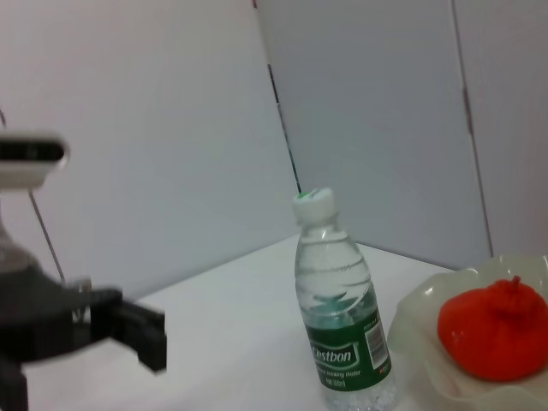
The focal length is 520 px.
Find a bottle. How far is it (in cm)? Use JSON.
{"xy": [336, 291], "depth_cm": 38.4}
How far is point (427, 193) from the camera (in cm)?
61.9
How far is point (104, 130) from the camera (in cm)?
77.3
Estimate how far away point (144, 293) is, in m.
0.834
